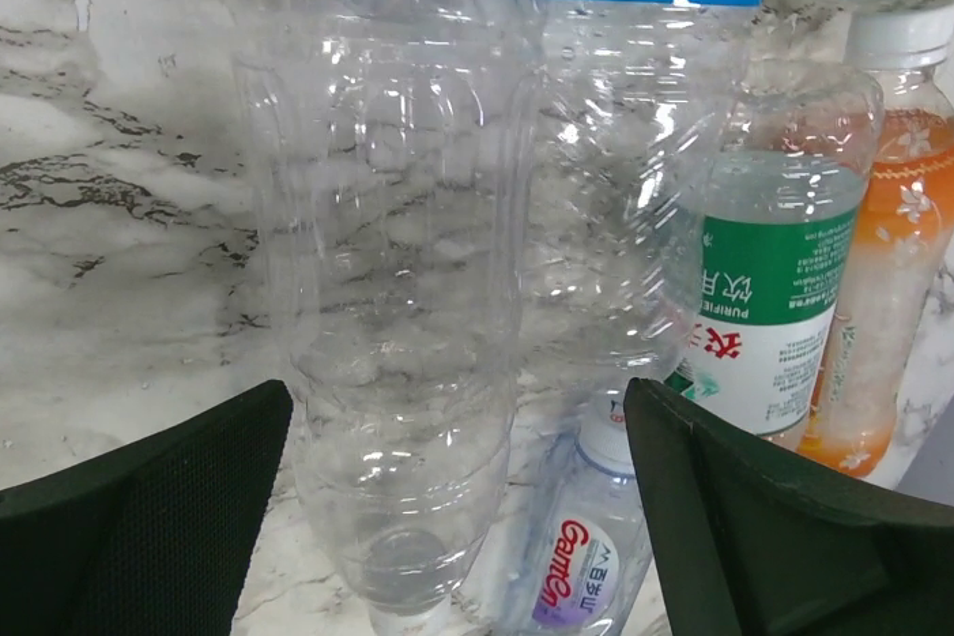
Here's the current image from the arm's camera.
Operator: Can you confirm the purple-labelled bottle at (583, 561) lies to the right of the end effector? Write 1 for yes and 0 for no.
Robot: 1
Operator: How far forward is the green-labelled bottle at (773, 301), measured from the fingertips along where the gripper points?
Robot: 1.7 inches
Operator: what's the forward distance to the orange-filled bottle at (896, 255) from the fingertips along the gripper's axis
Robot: 2.8 inches
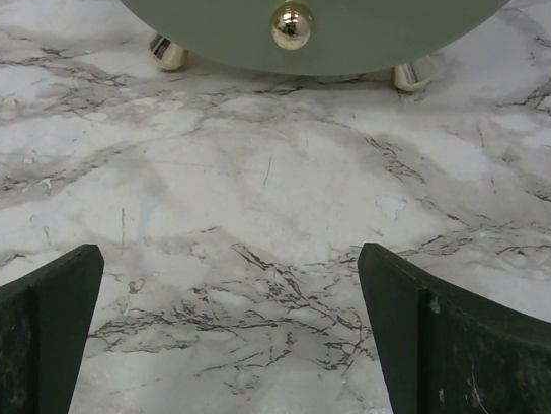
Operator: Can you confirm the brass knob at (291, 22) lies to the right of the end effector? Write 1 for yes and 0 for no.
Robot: 1
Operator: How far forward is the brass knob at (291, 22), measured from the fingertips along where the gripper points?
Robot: 4.9 inches
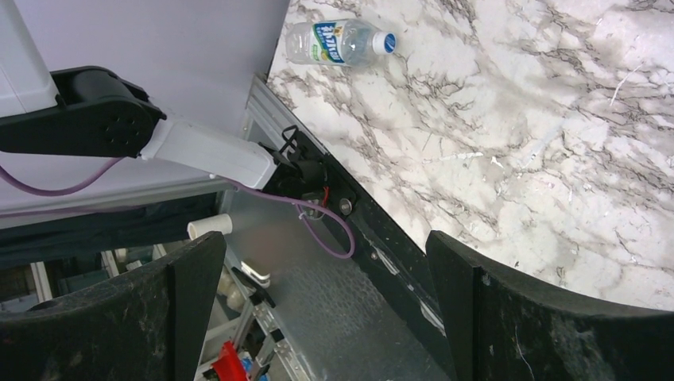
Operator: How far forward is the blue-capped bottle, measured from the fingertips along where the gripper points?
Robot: 15.6 inches
